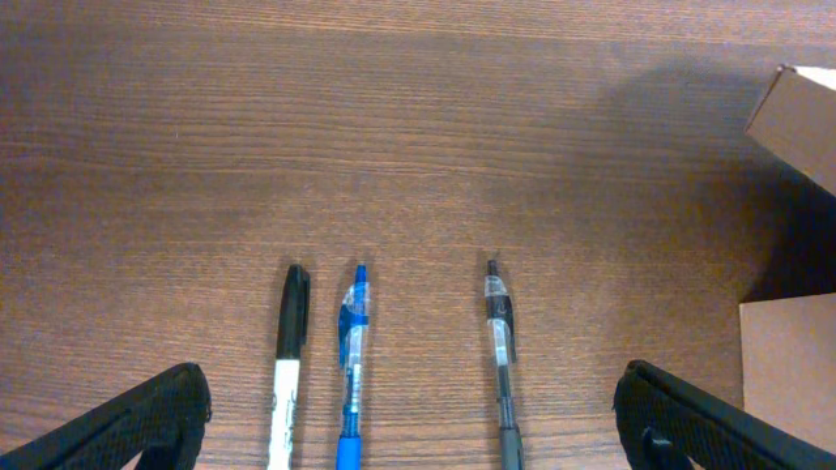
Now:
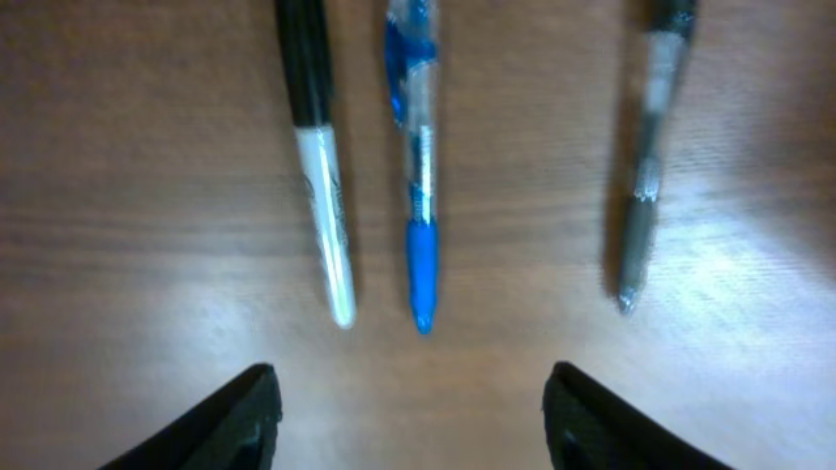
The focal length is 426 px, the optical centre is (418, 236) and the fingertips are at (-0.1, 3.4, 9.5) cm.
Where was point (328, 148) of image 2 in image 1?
[293, 375]
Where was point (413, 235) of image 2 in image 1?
[342, 444]
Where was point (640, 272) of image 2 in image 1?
out of view
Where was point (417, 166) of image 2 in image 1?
[350, 393]
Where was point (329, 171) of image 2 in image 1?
[291, 392]
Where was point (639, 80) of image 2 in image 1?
[491, 346]
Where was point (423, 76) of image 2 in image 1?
[359, 334]
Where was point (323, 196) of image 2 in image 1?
[282, 408]
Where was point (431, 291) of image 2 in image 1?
out of view
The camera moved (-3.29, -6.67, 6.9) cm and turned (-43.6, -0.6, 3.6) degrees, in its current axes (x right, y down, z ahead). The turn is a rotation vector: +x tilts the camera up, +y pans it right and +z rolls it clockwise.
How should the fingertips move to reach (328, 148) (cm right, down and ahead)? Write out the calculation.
Same point in image 1: (293, 375)
Lens distortion: small
Corrected for the turn = (293, 375) rotated by (43.6, 0.6, -3.6) degrees = (291, 41)
Disparity in y = 41 - 148 = -107 px
Pixels from centre = 41 - 236 = -195 px
Depth = (focal length * move down - pixels from centre * move ahead) / disparity = (426 * (-6.67) - (-195) * 6.9) / (-107) = (-2841.42 - (-1345.5)) / (-107) = -1495.92 / (-107) = 14.0 cm
Right of the camera = (x - centre x) * depth / focal length = (328 - 418) * 14.0 / 426 = -3.0 cm
Down from the camera = (y - centre y) * depth / focal length = (148 - 236) * 14.0 / 426 = -2.9 cm
From the fingertips = (right, down, depth) - fingertips = (-3.0, -2.9, 14.0) - (-0.1, 3.4, 9.5) = (-2.9, -6.3, 4.5) cm
Would closing now pinch that exact spot? no
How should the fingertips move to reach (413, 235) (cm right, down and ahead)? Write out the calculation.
Same point in image 1: (342, 444)
Lens distortion: small
Corrected for the turn = (342, 444) rotated by (43.6, 0.6, -3.6) degrees = (353, 105)
Disparity in y = 105 - 235 = -130 px
Pixels from centre = 105 - 236 = -131 px
Depth = (focal length * move down - pixels from centre * move ahead) / disparity = (426 * (-6.67) - (-131) * 6.9) / (-130) = (-2841.42 - (-903.9)) / (-130) = -1937.52 / (-130) = 14.9 cm
Right of the camera = (x - centre x) * depth / focal length = (413 - 418) * 14.9 / 426 = -0.2 cm
Down from the camera = (y - centre y) * depth / focal length = (235 - 236) * 14.9 / 426 = 0.0 cm
From the fingertips = (right, down, depth) - fingertips = (-0.2, 0.0, 14.9) - (-0.1, 3.4, 9.5) = (-0.1, -3.4, 5.4) cm
Would closing now pinch that exact spot? no
